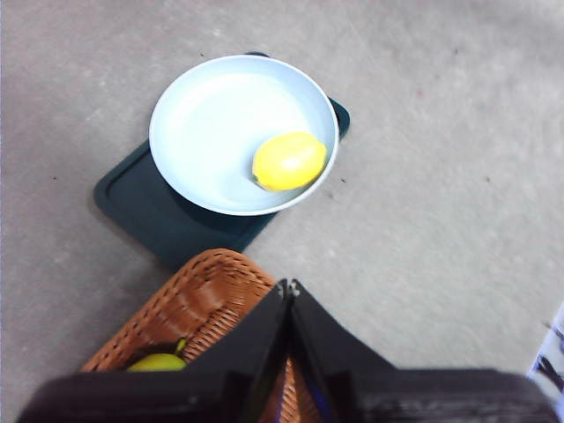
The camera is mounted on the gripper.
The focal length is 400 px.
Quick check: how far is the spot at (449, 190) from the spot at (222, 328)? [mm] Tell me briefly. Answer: They're about 287 mm apart.
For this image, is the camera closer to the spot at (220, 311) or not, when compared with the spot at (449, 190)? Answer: Yep
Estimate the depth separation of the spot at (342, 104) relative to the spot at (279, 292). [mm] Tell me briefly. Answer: Roughly 374 mm farther from the camera.
